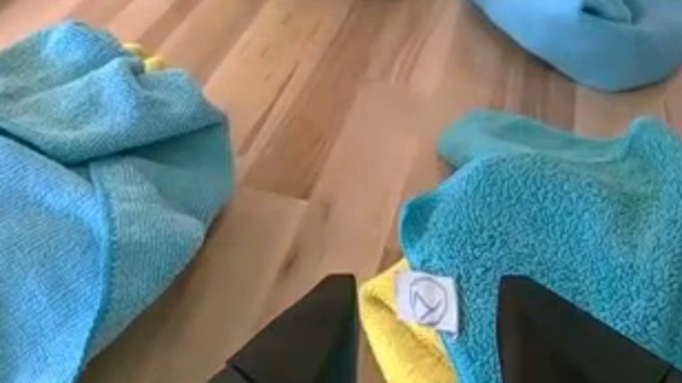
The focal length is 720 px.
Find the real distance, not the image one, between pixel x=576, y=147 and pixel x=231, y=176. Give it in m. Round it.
0.18 m

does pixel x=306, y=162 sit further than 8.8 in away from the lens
yep

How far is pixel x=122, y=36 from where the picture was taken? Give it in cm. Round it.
48 cm

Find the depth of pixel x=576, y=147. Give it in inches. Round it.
15 in

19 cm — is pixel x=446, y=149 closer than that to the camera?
nope

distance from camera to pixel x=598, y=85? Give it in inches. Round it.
18 in

